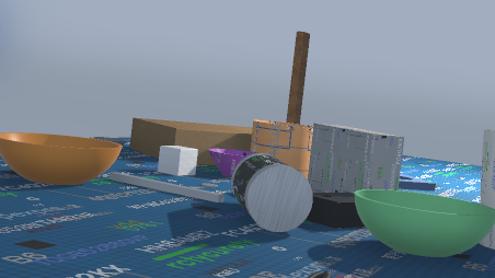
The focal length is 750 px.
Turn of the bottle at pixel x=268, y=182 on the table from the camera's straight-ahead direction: 9 degrees
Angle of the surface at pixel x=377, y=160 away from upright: 0 degrees
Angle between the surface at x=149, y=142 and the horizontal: 90 degrees
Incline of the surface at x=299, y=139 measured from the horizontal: 90 degrees
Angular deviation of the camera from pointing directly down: 86 degrees
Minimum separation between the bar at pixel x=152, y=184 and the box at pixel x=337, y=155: 14.6 centimetres
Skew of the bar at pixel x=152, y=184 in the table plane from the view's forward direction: 57 degrees
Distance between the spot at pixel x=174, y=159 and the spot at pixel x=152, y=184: 13.0 centimetres
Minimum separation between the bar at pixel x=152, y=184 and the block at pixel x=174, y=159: 10.3 centimetres
